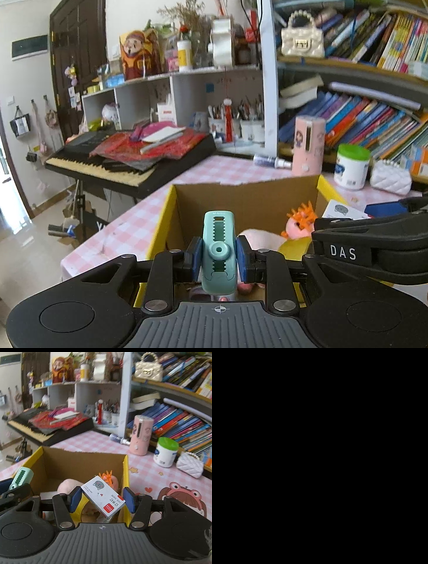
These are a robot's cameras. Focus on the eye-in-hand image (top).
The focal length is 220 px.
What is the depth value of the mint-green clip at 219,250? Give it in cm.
13.8
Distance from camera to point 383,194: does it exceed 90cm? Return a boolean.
false
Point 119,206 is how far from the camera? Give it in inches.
48.9
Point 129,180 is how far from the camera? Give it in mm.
599
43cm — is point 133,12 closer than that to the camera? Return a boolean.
false
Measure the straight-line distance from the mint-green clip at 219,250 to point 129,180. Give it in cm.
52.4
